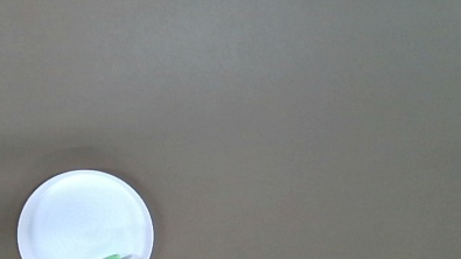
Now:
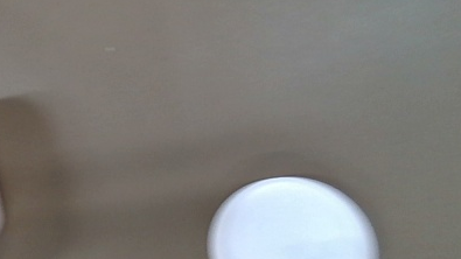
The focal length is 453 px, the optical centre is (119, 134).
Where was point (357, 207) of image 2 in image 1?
[145, 198]
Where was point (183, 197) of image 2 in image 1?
out of view
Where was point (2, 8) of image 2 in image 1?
out of view
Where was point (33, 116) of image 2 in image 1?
out of view
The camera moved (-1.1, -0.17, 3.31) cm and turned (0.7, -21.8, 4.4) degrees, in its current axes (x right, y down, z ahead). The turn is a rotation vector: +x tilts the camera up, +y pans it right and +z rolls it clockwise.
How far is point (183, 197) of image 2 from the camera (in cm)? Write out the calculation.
Match in image 1: out of view, so can't triangulate
Estimated depth ≈ 59.8 cm
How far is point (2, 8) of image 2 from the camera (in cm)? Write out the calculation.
Match in image 1: out of view, so can't triangulate
Estimated depth ≈ 65.9 cm
